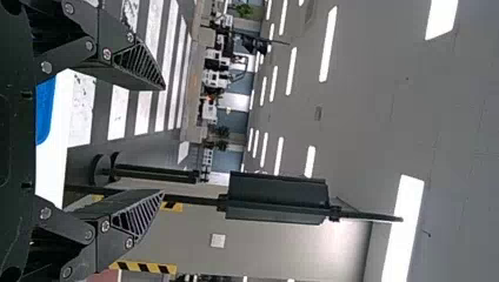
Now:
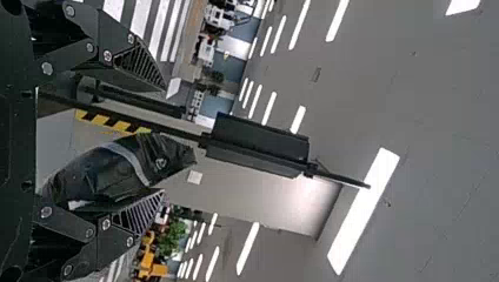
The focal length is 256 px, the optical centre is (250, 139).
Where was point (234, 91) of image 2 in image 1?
[242, 142]
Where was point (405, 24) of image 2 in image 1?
[390, 54]
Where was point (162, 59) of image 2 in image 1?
[170, 126]
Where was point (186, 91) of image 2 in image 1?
[195, 151]
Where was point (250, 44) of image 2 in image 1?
[248, 96]
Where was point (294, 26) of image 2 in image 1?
[287, 73]
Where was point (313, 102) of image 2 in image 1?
[321, 141]
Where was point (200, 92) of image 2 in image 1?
[209, 149]
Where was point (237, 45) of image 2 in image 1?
[236, 99]
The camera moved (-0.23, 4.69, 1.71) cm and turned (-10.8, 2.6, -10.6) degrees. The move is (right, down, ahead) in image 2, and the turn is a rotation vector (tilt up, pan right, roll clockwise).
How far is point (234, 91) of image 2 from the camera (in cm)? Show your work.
Same point in image 1: (242, 142)
Lens distortion: small
With the camera's turn undone = (242, 142) rotated by (10.8, -2.6, 10.6) degrees = (234, 91)
Shift in x = 234 - 234 = 0 px, too small to triangulate
Depth by eye ≈ 1139.3 cm
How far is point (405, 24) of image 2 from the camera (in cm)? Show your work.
Same point in image 1: (390, 54)
Lens distortion: small
With the camera's turn undone = (390, 54) rotated by (10.8, -2.6, 10.6) degrees = (403, 28)
Shift in y = 28 - 24 = 4 px, too small to triangulate
Depth by eye ≈ 248.1 cm
